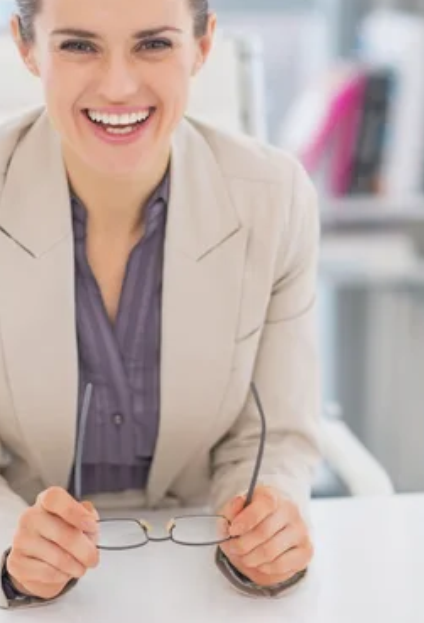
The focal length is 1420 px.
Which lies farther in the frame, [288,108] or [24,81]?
[288,108]

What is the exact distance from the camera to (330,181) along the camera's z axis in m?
2.81

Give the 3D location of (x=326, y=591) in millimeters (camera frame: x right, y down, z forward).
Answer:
(95, 233, 1183)

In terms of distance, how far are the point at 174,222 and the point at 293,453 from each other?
0.83 ft

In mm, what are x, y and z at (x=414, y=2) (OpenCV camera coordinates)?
(436, -666, 3076)

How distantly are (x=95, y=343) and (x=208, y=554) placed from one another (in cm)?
26

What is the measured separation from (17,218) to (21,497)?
0.29 meters

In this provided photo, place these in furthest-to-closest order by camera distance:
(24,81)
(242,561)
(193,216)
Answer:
(24,81) → (193,216) → (242,561)

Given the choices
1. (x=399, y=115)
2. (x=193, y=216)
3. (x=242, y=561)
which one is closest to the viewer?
(x=242, y=561)

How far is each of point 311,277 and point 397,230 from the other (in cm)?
165

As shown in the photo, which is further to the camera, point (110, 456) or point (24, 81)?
point (24, 81)

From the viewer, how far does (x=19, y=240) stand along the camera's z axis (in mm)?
1353

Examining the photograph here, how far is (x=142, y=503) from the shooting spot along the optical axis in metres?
1.50

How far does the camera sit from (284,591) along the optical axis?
3.86ft

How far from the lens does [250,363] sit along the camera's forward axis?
142 centimetres

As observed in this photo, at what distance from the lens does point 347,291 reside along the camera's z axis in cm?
322

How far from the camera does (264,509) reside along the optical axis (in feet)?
3.88

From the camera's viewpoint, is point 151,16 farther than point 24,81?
No

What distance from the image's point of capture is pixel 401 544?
128cm

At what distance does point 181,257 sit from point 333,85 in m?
1.50

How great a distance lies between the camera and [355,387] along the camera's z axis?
10.7ft

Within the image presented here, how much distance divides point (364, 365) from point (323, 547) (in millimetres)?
1979

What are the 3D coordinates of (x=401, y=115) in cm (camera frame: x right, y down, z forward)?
(37, -38, 279)
